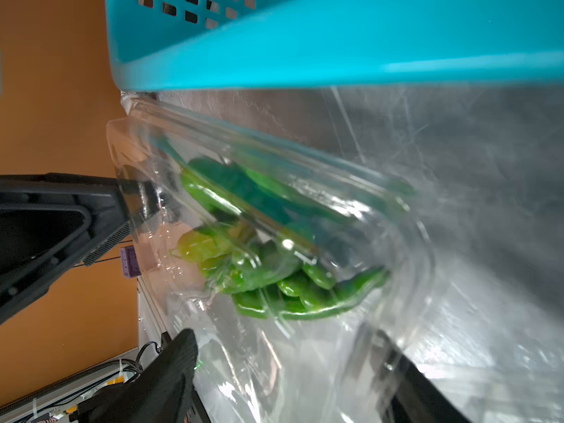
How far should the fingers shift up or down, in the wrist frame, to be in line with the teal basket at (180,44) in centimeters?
9.7 cm up

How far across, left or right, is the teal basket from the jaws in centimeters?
3.4 cm left

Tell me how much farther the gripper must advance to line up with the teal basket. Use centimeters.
3.0 cm

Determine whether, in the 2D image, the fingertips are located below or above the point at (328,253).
below

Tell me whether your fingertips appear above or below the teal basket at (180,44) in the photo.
below

